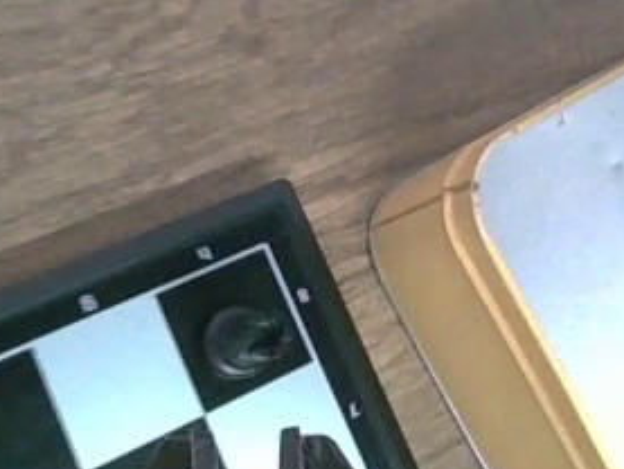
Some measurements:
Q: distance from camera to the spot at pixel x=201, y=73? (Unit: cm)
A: 25.1 cm, roughly.
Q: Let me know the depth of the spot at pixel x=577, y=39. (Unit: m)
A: The spot at pixel x=577, y=39 sits about 0.300 m away.
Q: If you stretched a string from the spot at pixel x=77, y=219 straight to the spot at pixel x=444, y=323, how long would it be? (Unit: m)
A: 0.101 m
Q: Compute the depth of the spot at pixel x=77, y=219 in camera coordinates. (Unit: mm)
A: It's roughly 232 mm from the lens.
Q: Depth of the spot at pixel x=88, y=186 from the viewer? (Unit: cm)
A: The spot at pixel x=88, y=186 sits about 23.4 cm away.
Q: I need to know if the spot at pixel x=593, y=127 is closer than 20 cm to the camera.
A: no
